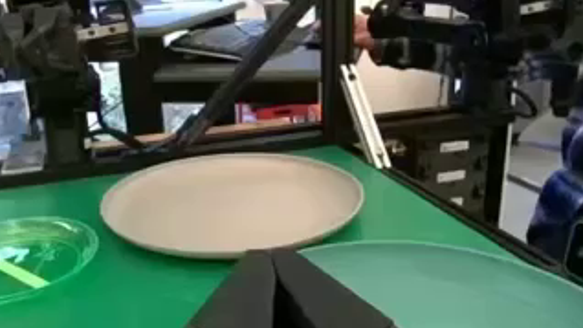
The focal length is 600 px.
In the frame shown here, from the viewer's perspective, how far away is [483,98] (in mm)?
872

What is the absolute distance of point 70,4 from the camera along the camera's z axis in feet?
1.82

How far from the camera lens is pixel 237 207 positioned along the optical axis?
594mm

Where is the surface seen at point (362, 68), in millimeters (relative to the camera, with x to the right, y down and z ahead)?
(107, -150, 964)

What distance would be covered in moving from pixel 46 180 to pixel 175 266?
0.968 feet

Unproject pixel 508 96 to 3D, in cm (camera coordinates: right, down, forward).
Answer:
(29.9, -9.5, 88.0)

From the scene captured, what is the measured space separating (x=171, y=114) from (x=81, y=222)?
58.3 centimetres

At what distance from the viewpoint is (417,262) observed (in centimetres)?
46.3

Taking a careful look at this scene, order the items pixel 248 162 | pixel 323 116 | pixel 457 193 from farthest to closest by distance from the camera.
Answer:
1. pixel 457 193
2. pixel 323 116
3. pixel 248 162

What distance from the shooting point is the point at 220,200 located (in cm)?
61.1

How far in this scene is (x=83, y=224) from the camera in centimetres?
54.2

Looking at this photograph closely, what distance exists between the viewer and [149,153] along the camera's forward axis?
74.4cm

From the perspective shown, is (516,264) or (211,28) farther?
(211,28)

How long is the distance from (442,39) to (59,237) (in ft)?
1.94

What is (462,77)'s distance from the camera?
0.88 meters

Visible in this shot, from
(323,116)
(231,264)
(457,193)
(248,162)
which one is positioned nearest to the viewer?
(231,264)

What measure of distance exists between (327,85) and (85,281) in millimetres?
449

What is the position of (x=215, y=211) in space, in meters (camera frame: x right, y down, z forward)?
(-0.077, 0.047, 0.584)

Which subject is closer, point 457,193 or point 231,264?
point 231,264

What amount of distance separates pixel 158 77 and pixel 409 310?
2.649ft

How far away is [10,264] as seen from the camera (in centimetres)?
48.4

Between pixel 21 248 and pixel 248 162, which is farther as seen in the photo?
pixel 248 162

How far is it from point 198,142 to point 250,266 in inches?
27.99
